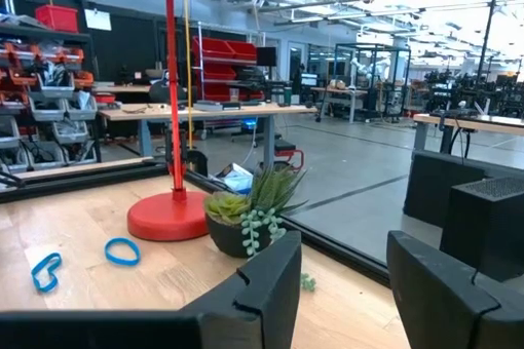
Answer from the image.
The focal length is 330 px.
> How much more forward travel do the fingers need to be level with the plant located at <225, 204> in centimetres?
30.1 centimetres.
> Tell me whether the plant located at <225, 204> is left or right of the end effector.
Left.
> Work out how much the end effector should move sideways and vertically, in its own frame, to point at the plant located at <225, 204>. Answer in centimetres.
12.3 centimetres left, then 11.9 centimetres down.
